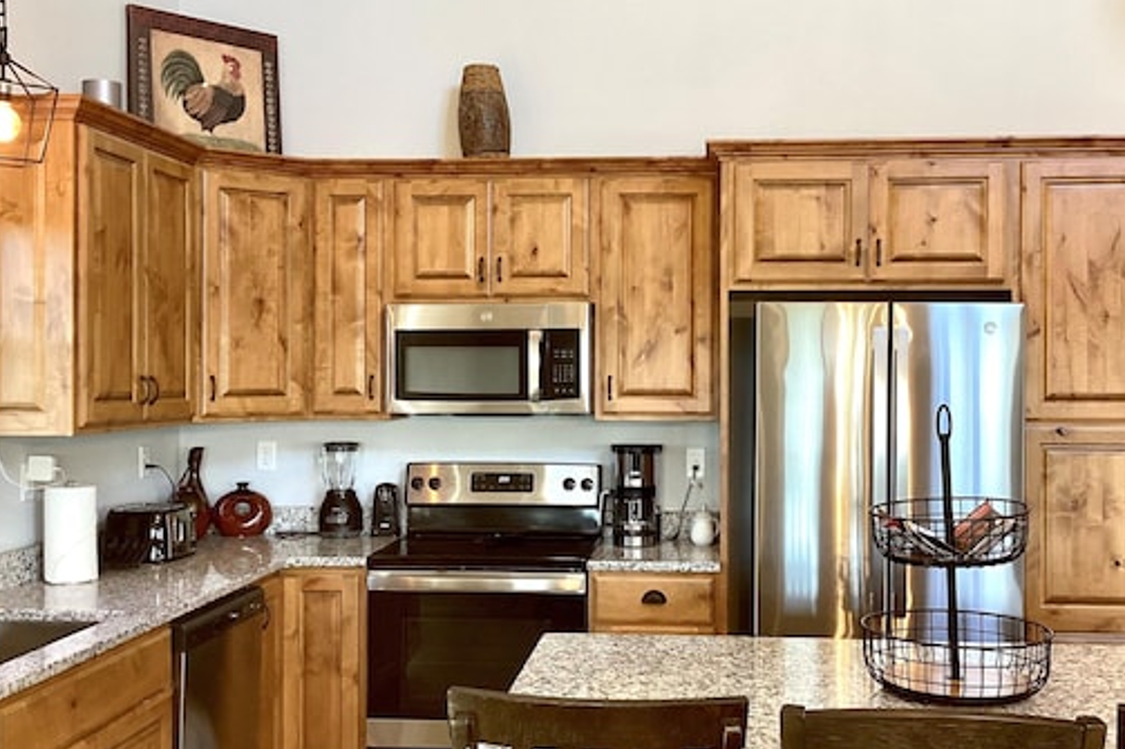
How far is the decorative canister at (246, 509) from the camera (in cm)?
407.4
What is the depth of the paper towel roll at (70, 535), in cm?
312.7
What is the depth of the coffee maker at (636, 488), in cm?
395.3
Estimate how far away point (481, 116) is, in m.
3.953
